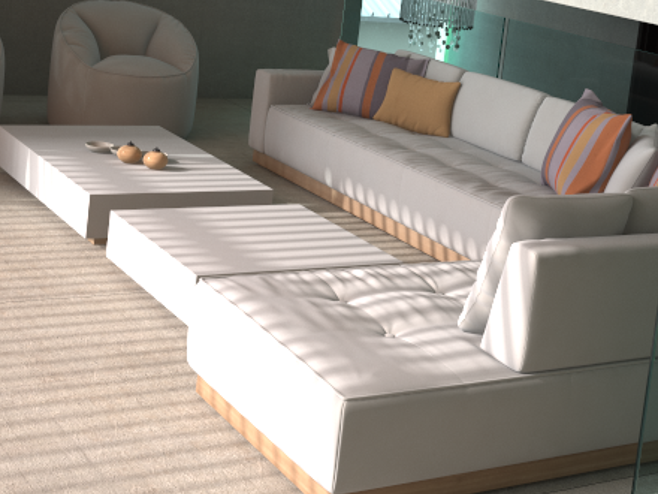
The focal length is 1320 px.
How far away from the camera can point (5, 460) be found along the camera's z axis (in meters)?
3.96

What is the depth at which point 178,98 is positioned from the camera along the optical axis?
8.22 m

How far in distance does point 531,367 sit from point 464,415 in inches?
10.3

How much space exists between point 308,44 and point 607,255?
21.7 feet

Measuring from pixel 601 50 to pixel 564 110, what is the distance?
4.08ft

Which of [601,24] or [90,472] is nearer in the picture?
[90,472]

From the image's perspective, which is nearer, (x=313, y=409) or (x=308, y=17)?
(x=313, y=409)

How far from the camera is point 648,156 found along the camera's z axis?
18.3ft

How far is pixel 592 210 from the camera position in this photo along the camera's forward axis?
13.3 ft

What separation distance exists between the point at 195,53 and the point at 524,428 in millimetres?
5014

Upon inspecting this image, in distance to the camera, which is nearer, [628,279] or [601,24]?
[628,279]

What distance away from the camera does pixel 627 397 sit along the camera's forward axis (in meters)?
4.15

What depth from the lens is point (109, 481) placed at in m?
3.90

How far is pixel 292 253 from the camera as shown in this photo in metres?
5.35

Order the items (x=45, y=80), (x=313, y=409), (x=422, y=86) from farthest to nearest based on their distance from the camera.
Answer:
(x=45, y=80) → (x=422, y=86) → (x=313, y=409)

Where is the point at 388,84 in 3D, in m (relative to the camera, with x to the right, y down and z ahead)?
(0.34, -0.93, 7.56)

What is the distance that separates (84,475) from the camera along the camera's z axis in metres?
3.92

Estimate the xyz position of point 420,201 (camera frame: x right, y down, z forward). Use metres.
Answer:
(0.44, -0.22, 6.37)

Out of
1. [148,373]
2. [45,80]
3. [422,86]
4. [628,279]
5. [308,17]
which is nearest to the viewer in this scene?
[628,279]

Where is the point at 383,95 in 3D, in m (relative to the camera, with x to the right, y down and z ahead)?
(0.31, -0.86, 7.54)

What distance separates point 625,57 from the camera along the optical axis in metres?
7.53

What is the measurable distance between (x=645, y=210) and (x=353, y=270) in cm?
105

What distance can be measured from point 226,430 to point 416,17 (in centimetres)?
564
